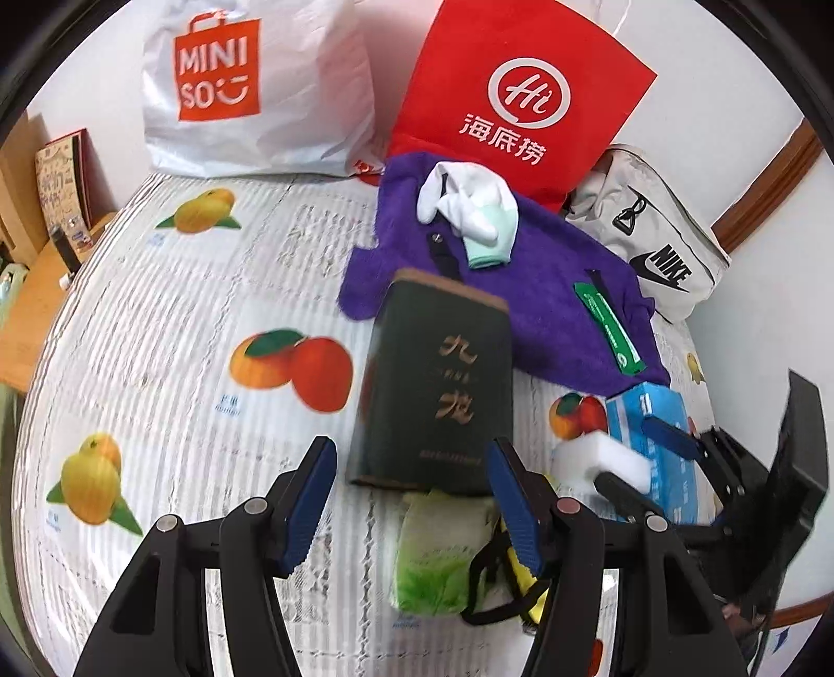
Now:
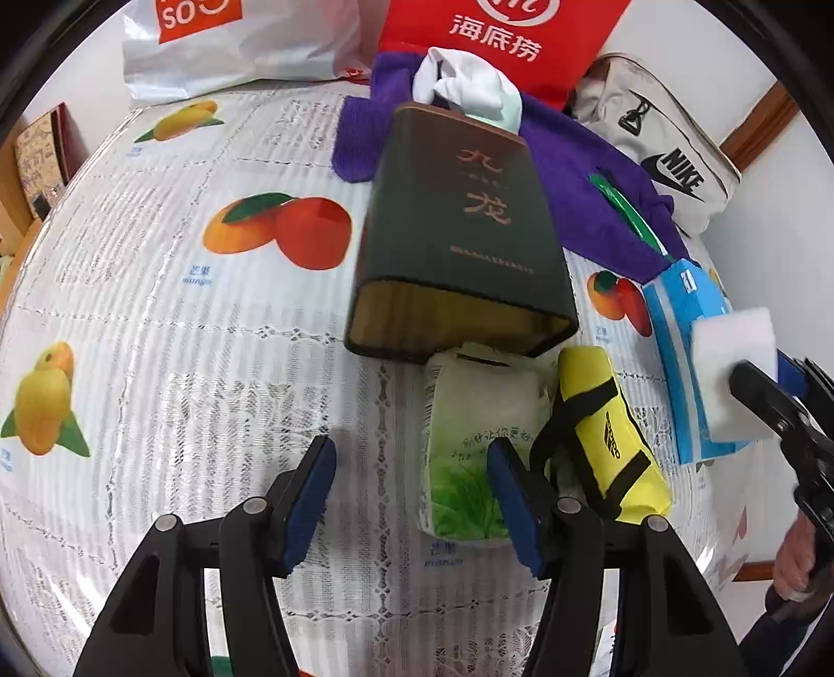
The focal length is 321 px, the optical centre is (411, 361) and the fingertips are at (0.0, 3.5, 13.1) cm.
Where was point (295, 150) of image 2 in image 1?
[306, 276]
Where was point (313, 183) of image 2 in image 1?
[321, 319]
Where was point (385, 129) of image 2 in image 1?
[386, 289]
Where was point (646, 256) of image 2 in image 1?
[611, 379]
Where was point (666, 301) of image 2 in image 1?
[624, 419]
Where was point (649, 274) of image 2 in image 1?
[613, 391]
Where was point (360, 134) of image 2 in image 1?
[363, 285]
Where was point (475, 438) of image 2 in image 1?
[434, 551]
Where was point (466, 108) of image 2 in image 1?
[464, 232]
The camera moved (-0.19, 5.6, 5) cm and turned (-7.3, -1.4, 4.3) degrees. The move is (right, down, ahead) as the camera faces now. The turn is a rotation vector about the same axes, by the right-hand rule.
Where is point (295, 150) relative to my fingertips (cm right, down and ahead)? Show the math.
Same point in image 1: (306, 276)
Lens distortion: too large to triangulate
Depth ~ 17.4 cm
Right of the camera ~ -8.0 cm
Down from the camera ~ -14.5 cm
From the fingertips = (right, down, depth) - fingertips = (-8.0, -14.5, 17.4) - (0.0, 3.5, 13.1) = (-8.0, -18.0, 4.3) cm
Between the fingers? no
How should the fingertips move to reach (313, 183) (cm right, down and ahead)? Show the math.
Same point in image 1: (321, 319)
Lens distortion: too large to triangulate
Depth ~ 16.7 cm
Right of the camera ~ -6.0 cm
Down from the camera ~ -10.9 cm
From the fingertips = (right, down, depth) - fingertips = (-6.0, -10.9, 16.7) - (0.0, 3.5, 13.1) = (-6.0, -14.4, 3.6) cm
Between the fingers? no
